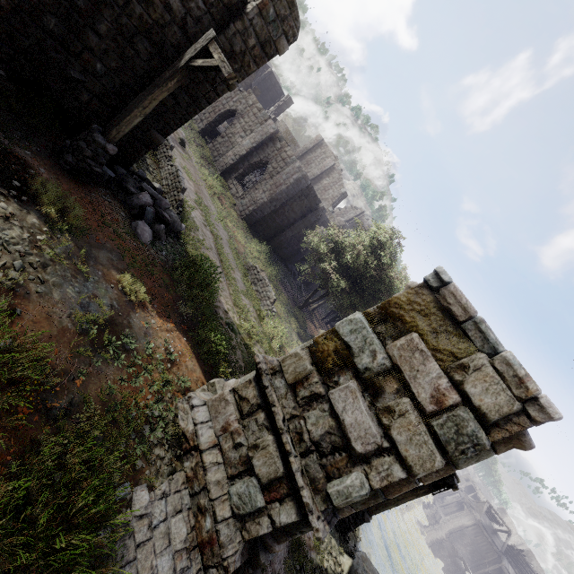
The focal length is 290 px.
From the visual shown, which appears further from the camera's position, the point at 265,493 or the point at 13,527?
the point at 265,493

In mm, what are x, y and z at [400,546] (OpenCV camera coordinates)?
(9172, 20992, 23203)

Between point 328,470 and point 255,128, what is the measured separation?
2488 centimetres

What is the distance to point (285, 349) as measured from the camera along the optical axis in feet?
48.8

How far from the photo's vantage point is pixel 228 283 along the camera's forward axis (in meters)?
12.2

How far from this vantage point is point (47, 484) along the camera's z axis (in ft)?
12.0

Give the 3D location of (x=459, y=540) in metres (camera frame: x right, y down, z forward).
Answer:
(30.13, 44.22, 50.09)

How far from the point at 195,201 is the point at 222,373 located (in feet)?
31.3

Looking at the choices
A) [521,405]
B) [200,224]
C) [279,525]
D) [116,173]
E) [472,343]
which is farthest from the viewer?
[200,224]

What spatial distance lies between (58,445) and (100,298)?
9.00ft

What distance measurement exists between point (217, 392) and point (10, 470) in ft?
12.2

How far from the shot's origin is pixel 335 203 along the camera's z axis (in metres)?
41.9

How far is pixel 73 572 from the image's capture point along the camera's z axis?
315 cm

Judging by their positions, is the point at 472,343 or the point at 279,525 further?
the point at 279,525

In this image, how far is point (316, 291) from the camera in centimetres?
2109

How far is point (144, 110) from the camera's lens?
694 centimetres

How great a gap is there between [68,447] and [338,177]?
43.7 meters

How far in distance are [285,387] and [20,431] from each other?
3854 millimetres

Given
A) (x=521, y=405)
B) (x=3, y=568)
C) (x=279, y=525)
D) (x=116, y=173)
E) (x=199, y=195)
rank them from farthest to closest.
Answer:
(x=199, y=195), (x=116, y=173), (x=279, y=525), (x=521, y=405), (x=3, y=568)

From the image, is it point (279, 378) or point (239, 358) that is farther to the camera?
point (239, 358)

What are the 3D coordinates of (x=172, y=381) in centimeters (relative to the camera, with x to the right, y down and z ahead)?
(-256, 212, 642)

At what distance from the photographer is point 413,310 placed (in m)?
4.97

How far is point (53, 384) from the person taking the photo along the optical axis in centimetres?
423
